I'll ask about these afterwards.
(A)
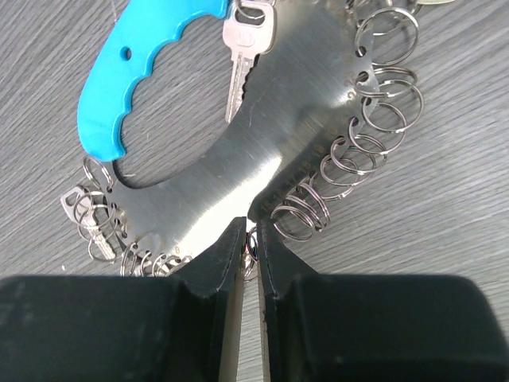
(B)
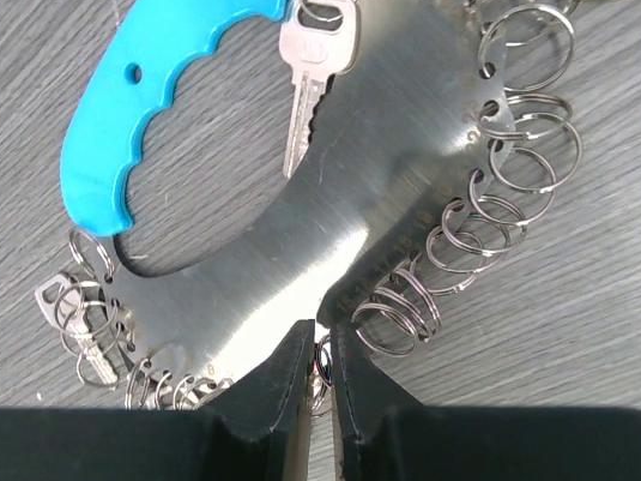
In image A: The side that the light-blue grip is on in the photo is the left.
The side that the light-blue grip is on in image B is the left.
